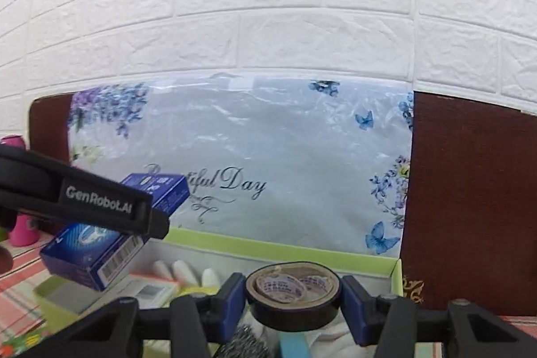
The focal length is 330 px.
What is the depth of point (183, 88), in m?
0.37
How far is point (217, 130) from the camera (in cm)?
36.8
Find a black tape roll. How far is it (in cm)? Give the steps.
Location: (279, 309)
Edge pixels: (246, 296), (339, 296)
Span in pixels = 339 − 246 = 93 px
Real span ≈ 3.6 cm
Distance from the camera = focal length × real span ÷ span in pixels = 330 × 3.6 ÷ 93 = 12.8 cm
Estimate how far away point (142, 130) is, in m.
0.39
